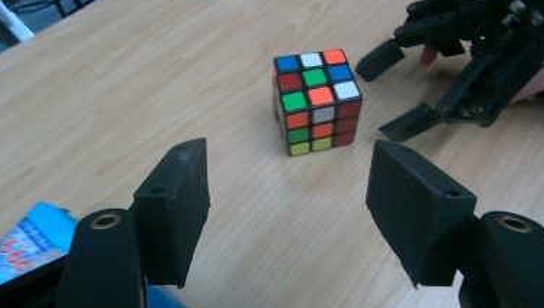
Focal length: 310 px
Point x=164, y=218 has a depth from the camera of 71 mm.
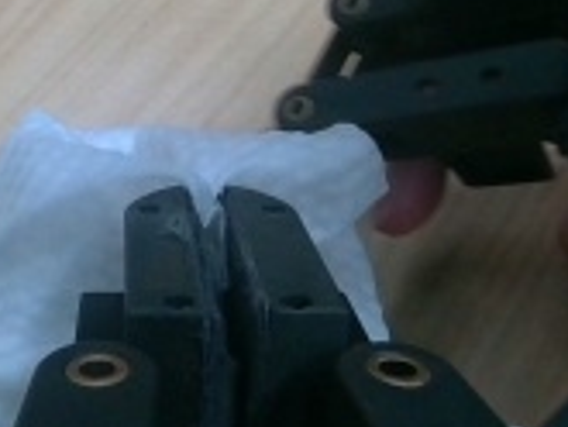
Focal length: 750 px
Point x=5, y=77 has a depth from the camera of 197 mm.
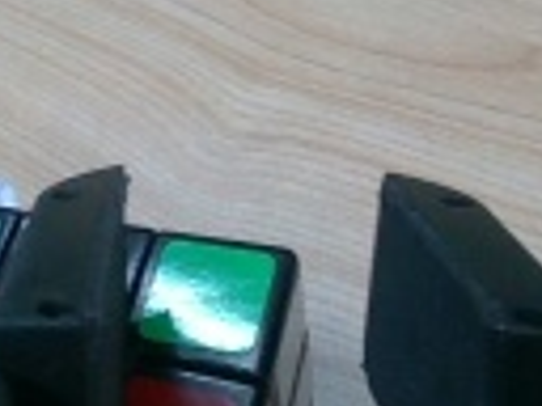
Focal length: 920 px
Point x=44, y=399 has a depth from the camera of 72 mm.
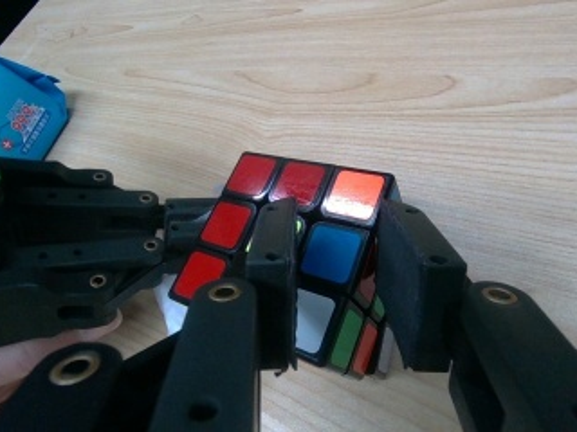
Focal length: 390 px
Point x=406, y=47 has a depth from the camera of 209 mm.
